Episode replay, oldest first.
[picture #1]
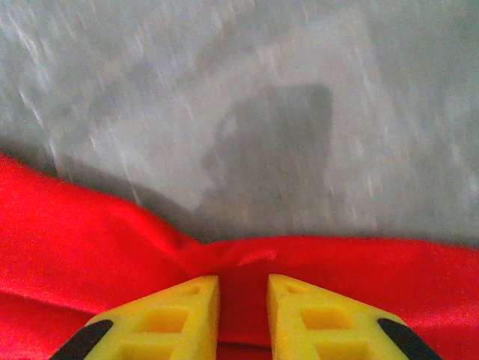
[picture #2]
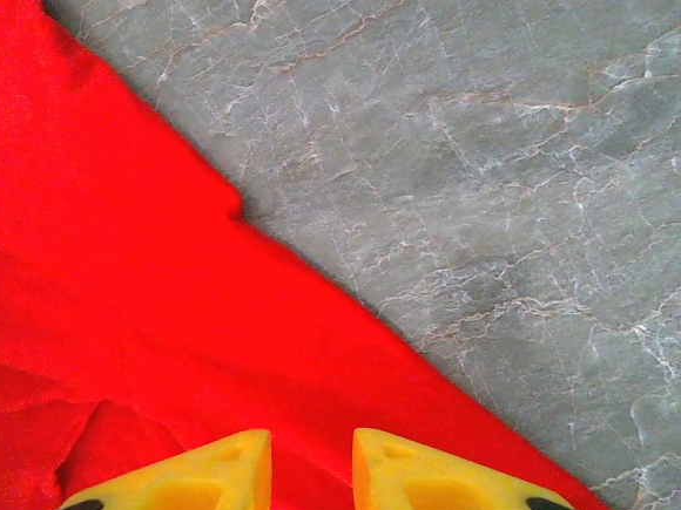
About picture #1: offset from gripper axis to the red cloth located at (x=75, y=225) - 2.1 inches left, then 0.7 inches up
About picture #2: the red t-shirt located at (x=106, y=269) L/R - Left
